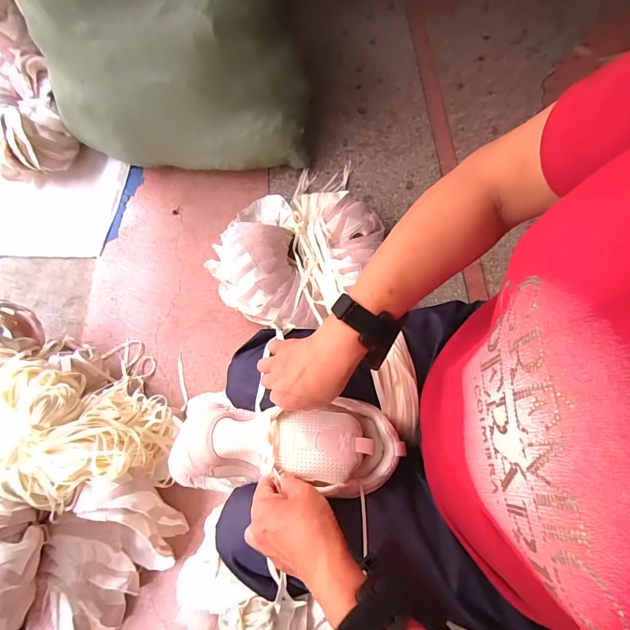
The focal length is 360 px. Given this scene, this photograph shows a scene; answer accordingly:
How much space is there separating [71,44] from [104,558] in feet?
3.687

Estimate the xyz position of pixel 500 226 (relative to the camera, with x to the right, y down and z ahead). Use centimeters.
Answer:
(15.2, -7.3, 29.3)

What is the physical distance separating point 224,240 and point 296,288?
0.745ft

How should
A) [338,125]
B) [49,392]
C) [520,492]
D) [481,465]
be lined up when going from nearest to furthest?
[520,492]
[481,465]
[49,392]
[338,125]

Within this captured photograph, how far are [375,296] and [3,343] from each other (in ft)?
2.682

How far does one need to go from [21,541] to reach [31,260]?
2.609ft

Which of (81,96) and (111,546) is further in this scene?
(81,96)

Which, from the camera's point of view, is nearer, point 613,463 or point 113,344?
point 613,463

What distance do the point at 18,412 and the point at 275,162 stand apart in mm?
865

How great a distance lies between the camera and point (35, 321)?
794 millimetres

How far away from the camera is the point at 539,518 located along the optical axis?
6.44 inches

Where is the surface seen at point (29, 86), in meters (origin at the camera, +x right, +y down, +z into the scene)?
(-0.895, -0.716, 1.120)

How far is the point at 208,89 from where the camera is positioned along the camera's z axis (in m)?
0.919

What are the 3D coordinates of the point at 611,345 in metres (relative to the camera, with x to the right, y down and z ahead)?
(0.121, 0.012, 0.146)

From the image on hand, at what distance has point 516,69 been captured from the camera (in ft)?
4.275

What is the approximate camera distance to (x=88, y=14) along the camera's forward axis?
78.1cm

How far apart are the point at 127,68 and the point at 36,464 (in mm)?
890

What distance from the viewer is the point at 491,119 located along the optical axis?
46.31 inches

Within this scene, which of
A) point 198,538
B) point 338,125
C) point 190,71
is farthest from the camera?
point 338,125

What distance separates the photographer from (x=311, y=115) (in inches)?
45.46

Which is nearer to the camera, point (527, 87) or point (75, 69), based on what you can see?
point (75, 69)

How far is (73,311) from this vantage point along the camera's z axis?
3.328 feet

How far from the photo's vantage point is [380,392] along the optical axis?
1.393ft
